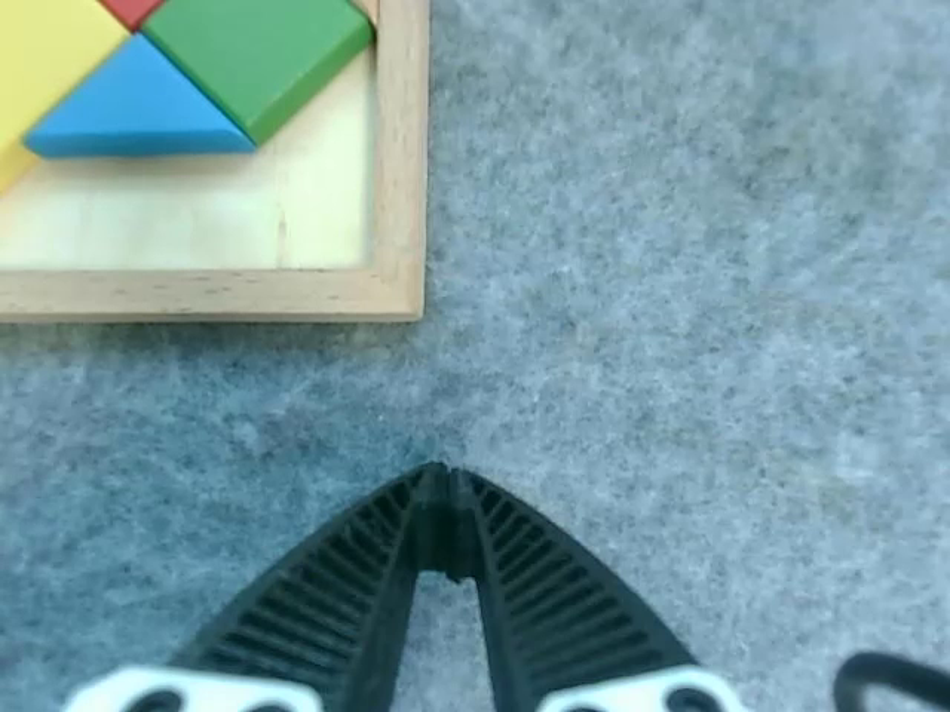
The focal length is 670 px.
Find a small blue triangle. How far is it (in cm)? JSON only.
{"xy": [137, 107], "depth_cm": 13.8}
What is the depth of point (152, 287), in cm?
13.7
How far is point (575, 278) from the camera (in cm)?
14.1
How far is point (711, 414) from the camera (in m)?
0.14
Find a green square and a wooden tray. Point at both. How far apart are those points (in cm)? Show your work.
Green square: pixel (259, 55), depth ~ 13.9 cm
Wooden tray: pixel (305, 230), depth ~ 14.2 cm
Gap across the image ~ 3.6 cm
Depth gap = 14.2 - 13.9 = 0.3 cm
Total distance = sqrt(gap across the image**2 + depth gap**2) = sqrt(3.6**2 + 0.3**2) = 3.6 cm
